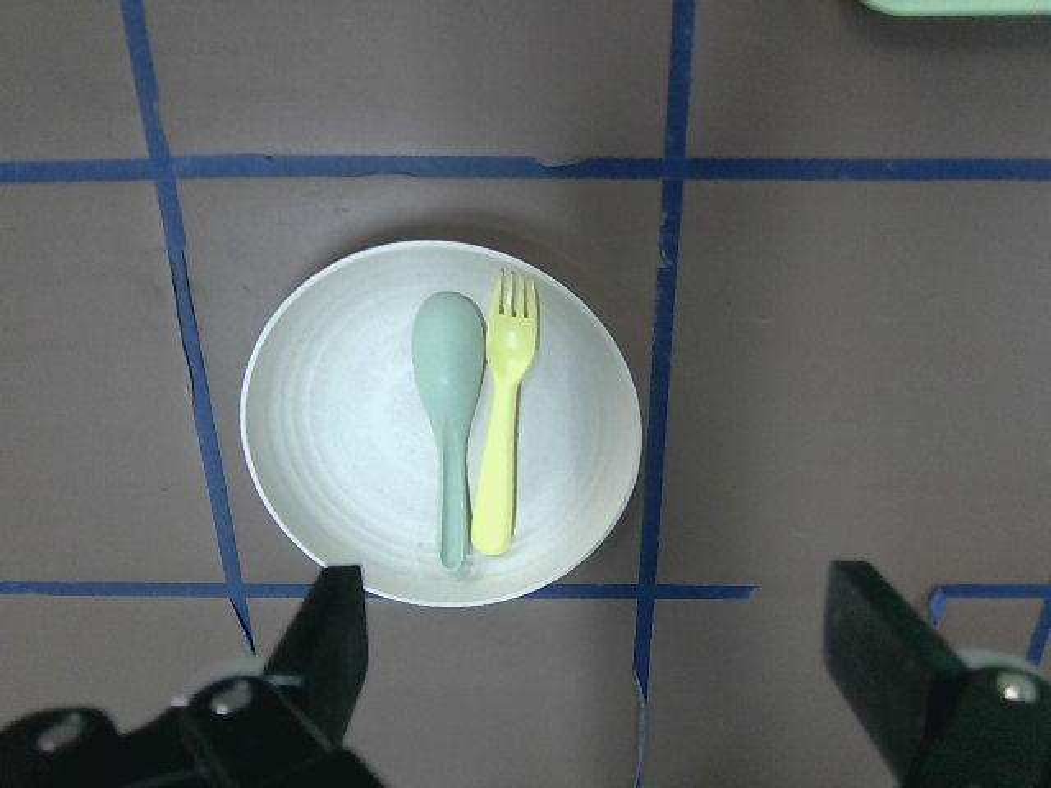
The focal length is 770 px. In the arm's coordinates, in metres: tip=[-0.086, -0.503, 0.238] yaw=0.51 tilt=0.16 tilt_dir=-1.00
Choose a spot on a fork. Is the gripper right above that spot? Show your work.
Fork: pixel (516, 311)
Where the gripper would land: (567, 305)
Offset right in the image ≈ -0.025 m
Offset up in the image ≈ -0.004 m
Image right, in the arm's axes = (cos(yaw), sin(yaw)) = (cos(0.51), sin(0.51)) = (0.873, 0.488)
Image up, in the arm's axes = (-sin(yaw), cos(yaw)) = (-0.488, 0.873)
Move = offset right × image right + offset up × image up = -0.025 × (0.873, 0.488) + (-0.004) × (-0.488, 0.873) = (-0.020, -0.016) m
New position = tip + move = (-0.086, -0.503) + (-0.020, -0.016) = (-0.106, -0.519) m
Distance to move = √((-0.020)² + (-0.016)²) = 0.026 m
Lined up (within 0.02 m)? 0.026 ≥ 0.02, so no
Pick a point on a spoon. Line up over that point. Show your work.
Spoon: pixel (447, 329)
Where the gripper would land: (567, 305)
Offset right in the image ≈ -0.060 m
Offset up in the image ≈ -0.012 m
Image right, in the arm's axes = (cos(yaw), sin(yaw)) = (cos(0.51), sin(0.51)) = (0.873, 0.488)
Image up, in the arm's axes = (-sin(yaw), cos(yaw)) = (-0.488, 0.873)
Move = offset right × image right + offset up × image up = -0.060 × (0.873, 0.488) + (-0.012) × (-0.488, 0.873) = (-0.047, -0.040) m
New position = tip + move = (-0.086, -0.503) + (-0.047, -0.040) = (-0.133, -0.543) m
Distance to move = √((-0.047)² + (-0.040)²) = 0.062 m
Lined up before moving (within 0.02 m)? 0.062 ≥ 0.02, so no
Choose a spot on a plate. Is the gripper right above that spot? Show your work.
Plate: pixel (340, 455)
Where the gripper would land: (567, 305)
Offset right in the image ≈ -0.122 m
Offset up in the image ≈ -0.085 m
Image right, in the arm's axes = (cos(yaw), sin(yaw)) = (cos(0.51), sin(0.51)) = (0.873, 0.488)
Image up, in the arm's axes = (-sin(yaw), cos(yaw)) = (-0.488, 0.873)
Move = offset right × image right + offset up × image up = -0.122 × (0.873, 0.488) + (-0.085) × (-0.488, 0.873) = (-0.065, -0.134) m
New position = tip + move = (-0.086, -0.503) + (-0.065, -0.134) = (-0.151, -0.637) m
Distance to move = √((-0.065)² + (-0.134)²) = 0.149 m
Lined up (within 0.02 m)? 0.149 ≥ 0.02, so no
